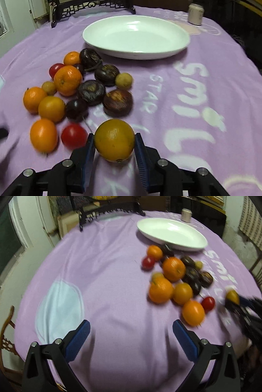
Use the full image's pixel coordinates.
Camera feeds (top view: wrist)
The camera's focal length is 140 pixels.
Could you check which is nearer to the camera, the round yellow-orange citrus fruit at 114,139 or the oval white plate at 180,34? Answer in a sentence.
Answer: Between the round yellow-orange citrus fruit at 114,139 and the oval white plate at 180,34, the one that comes first in depth is the round yellow-orange citrus fruit.
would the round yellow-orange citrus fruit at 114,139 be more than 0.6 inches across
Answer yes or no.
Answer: yes
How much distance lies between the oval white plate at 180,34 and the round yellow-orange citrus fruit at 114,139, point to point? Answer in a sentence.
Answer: The distance separating the oval white plate at 180,34 and the round yellow-orange citrus fruit at 114,139 is roughly 319 millimetres.
